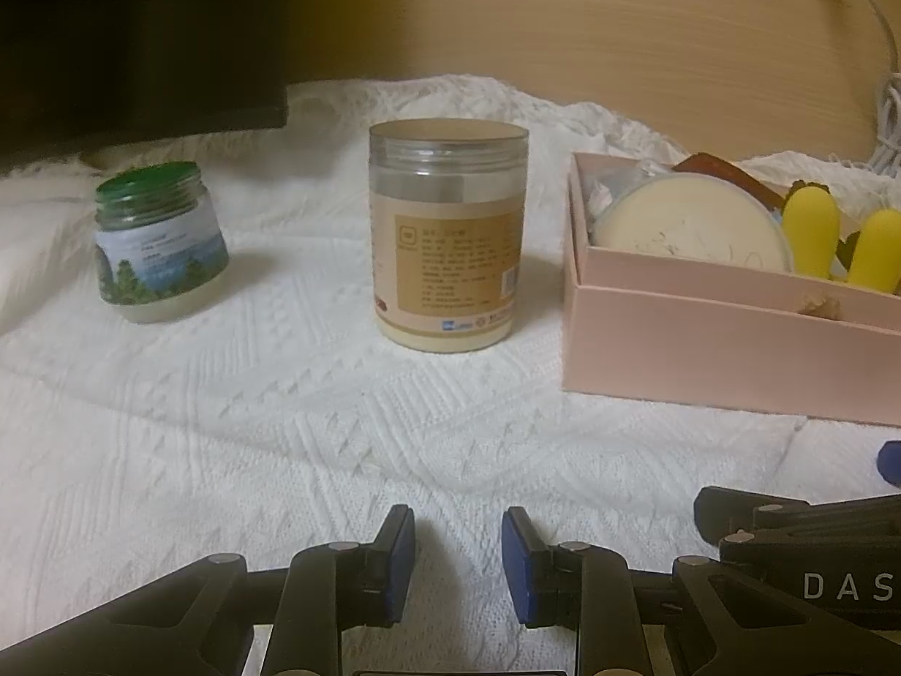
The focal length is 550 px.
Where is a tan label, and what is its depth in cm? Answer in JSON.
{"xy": [449, 238], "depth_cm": 23.3}
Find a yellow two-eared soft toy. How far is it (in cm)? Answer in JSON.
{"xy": [880, 252], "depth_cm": 19.7}
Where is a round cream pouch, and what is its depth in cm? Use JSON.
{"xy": [689, 226], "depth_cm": 21.2}
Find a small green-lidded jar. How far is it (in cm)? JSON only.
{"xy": [159, 246], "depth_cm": 27.2}
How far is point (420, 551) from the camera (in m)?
0.166
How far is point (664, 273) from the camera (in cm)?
19.3
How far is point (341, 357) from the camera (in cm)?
26.2
